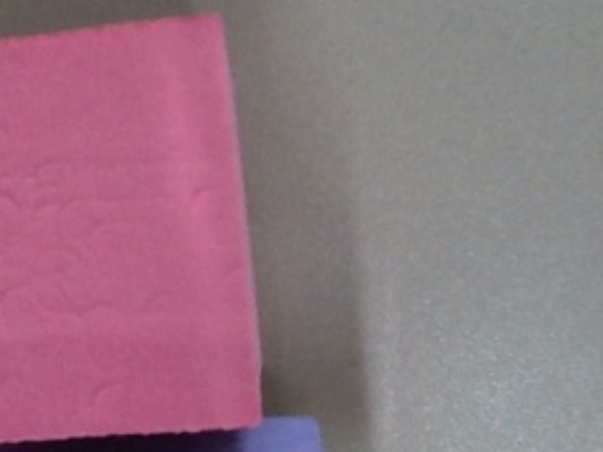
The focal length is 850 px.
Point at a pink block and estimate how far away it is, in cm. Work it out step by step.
Pixel: (38, 194)
Edges: (18, 38), (63, 437)
Apparent size = √((63 - 18)² + (437 - 38)²) = 402 px
Physical size ≈ 5.7 cm
Depth = focal length · physical size / apparent size = 850 · 5.7 / 402 = 12.1 cm
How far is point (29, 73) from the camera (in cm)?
11.9
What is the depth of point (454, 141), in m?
0.176
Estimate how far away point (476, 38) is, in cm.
17.4
